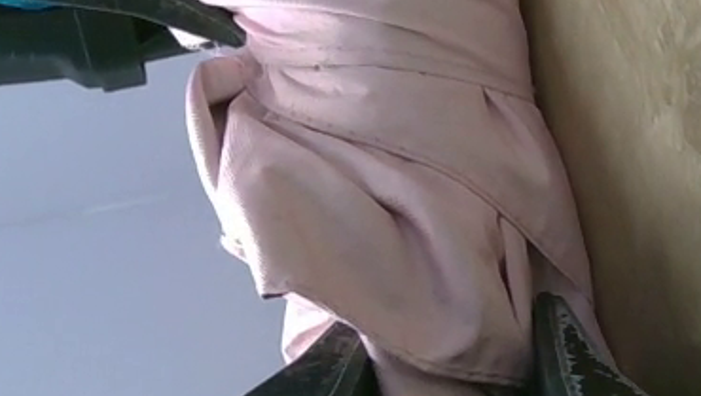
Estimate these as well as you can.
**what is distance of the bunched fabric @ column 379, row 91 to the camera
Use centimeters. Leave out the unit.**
14.4

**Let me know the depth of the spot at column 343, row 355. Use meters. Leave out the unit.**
0.110

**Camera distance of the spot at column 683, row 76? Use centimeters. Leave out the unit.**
11.1

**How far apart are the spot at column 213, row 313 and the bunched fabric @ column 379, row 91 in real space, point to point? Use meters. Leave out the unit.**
0.783

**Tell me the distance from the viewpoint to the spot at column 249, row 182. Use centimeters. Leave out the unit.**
14.4

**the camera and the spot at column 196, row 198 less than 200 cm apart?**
yes

